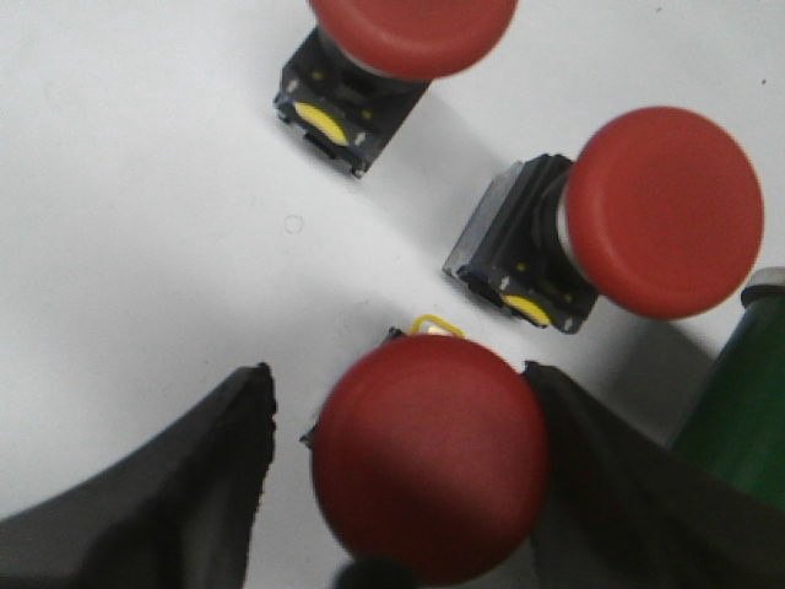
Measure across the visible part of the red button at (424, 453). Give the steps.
Actual size ~ 3.6 cm
Edges: (321, 412), (542, 500)
Size in the image = sqrt((542 - 321)**2 + (500 - 412)**2) = 238 px
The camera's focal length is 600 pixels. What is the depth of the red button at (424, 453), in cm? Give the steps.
Depth = focal length * actual size / size in the image = 600 * 3.6 / 238 = 9.1 cm
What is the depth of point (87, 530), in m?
0.07
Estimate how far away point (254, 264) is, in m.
0.17
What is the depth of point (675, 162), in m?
0.11
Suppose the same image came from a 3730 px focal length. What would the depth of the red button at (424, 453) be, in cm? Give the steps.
Depth = focal length * actual size / size in the image = 3730 * 3.6 / 238 = 56.4 cm
